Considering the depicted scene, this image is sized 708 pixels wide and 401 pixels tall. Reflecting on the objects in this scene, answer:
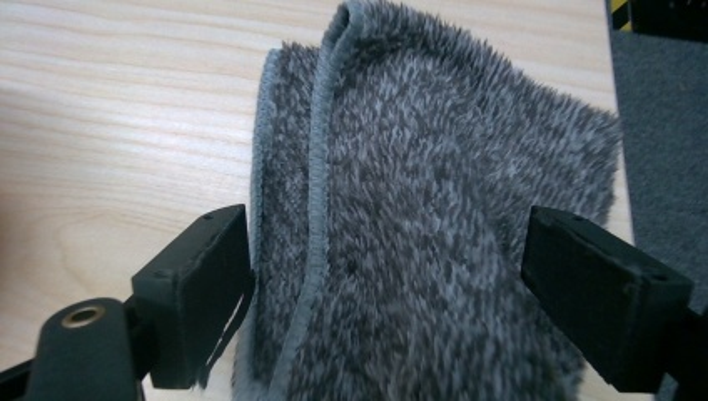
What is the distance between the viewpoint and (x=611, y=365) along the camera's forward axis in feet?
0.216

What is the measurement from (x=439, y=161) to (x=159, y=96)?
128 mm

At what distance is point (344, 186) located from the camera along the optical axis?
0.392ft

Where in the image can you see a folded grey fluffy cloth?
(434,208)

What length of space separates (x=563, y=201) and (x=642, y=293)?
0.226 ft

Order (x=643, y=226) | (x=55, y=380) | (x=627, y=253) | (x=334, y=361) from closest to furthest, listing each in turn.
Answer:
(x=55, y=380), (x=627, y=253), (x=334, y=361), (x=643, y=226)

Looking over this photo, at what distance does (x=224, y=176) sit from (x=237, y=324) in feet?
0.219

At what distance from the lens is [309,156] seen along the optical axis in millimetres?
125

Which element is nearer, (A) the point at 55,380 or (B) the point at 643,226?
(A) the point at 55,380

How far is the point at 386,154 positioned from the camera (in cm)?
12.4

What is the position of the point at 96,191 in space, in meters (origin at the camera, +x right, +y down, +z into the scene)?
(-0.103, -0.004, 0.144)

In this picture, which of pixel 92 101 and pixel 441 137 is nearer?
pixel 441 137

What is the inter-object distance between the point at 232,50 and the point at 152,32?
4.3 centimetres

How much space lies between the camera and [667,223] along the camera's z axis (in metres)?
0.765

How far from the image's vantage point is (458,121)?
5.50 inches

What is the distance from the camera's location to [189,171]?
5.79 inches

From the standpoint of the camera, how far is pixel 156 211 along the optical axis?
0.141 m

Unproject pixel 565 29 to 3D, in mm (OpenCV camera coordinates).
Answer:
(105, -85, 178)
